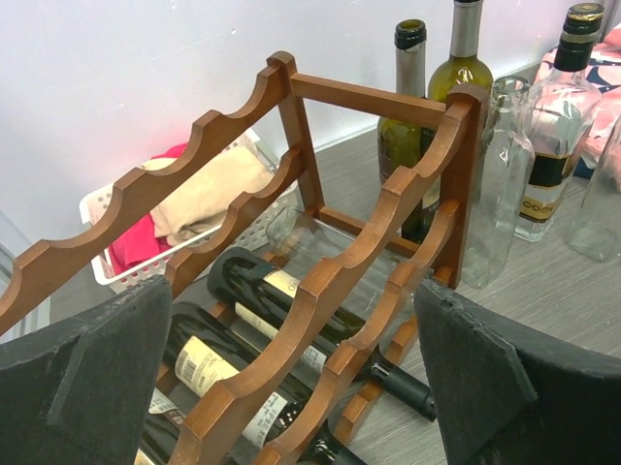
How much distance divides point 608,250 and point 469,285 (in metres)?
0.168

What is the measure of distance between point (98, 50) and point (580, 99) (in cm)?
58.3

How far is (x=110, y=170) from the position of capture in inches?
26.45

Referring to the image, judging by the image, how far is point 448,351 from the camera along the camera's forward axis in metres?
0.115

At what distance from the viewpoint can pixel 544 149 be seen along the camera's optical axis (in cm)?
45.1

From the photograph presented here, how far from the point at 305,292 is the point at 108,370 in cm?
15.3

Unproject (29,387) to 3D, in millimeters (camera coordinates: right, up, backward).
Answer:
(-47, -26, -69)

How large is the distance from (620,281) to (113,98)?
2.326ft

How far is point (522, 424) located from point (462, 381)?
28mm

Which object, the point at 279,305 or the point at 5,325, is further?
the point at 279,305

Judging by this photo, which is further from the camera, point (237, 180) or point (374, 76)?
point (374, 76)

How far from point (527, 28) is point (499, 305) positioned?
606mm

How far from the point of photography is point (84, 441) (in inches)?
3.41

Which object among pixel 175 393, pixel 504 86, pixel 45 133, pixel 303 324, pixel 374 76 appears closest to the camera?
pixel 303 324

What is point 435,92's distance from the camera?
0.498 meters

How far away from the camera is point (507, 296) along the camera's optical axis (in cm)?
50.7

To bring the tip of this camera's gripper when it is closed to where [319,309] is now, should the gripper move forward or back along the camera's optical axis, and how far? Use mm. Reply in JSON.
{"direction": "forward", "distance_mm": 99}

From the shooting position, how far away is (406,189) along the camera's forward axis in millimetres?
290

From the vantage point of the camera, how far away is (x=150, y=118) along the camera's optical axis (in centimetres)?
64.7

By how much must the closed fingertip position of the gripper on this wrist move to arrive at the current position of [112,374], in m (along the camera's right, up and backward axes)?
(-0.041, -0.016, 0.050)

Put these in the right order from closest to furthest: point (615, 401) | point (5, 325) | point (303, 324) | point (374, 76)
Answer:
point (615, 401) < point (303, 324) < point (5, 325) < point (374, 76)

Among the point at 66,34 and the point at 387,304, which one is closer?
the point at 387,304

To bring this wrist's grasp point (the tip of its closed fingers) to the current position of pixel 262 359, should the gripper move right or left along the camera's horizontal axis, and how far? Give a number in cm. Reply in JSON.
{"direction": "left", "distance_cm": 2.1}

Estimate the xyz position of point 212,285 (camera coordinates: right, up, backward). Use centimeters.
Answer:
(-11.8, -6.4, -50.0)

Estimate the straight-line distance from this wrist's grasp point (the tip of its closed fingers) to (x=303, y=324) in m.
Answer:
0.102

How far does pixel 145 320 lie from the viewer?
4.76 inches

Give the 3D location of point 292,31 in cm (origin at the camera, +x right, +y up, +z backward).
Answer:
(-2.8, 31.0, -64.4)
